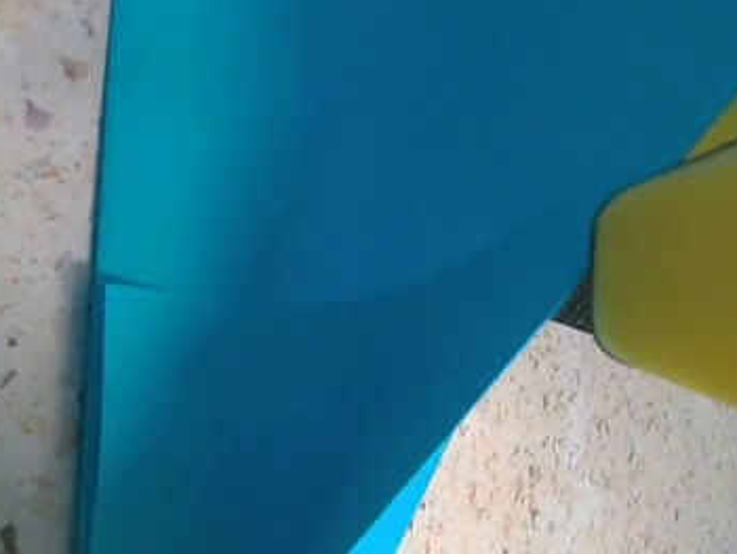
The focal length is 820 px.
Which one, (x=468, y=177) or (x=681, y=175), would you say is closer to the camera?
(x=681, y=175)

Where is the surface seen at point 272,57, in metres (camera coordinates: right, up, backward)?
(-0.012, 0.027, -0.104)

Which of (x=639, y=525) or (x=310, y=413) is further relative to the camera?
(x=639, y=525)

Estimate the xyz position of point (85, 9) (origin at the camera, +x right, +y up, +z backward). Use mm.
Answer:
(-31, 29, -88)

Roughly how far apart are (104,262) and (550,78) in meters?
0.054

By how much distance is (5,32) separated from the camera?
7.9 cm

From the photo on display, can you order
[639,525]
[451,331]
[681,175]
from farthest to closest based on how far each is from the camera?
[639,525]
[451,331]
[681,175]

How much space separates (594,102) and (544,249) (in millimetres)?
17

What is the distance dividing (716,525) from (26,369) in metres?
0.279

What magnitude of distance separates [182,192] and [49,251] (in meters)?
0.019

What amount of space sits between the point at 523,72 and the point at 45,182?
2.18 inches

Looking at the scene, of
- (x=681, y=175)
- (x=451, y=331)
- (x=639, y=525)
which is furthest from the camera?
(x=639, y=525)

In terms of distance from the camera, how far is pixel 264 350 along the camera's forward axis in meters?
0.098

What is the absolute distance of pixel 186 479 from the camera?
9.1 centimetres

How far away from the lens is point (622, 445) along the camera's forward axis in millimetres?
220

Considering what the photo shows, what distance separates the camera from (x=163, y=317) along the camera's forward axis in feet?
0.300

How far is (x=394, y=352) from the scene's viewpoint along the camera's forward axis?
9.7 cm

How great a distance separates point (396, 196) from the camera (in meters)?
0.101

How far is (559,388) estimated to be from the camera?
0.188 metres

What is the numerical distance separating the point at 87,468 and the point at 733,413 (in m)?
0.289

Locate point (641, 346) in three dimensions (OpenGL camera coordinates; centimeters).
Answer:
(2.4, -0.6, -7.7)

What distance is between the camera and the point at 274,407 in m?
0.097

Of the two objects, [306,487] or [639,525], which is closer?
[306,487]
